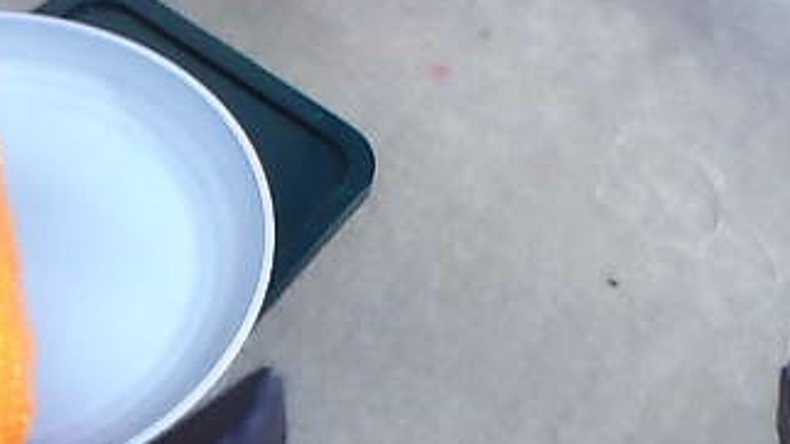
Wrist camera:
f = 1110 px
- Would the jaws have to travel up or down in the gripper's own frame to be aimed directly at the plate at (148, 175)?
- down
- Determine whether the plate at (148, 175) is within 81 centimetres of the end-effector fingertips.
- yes
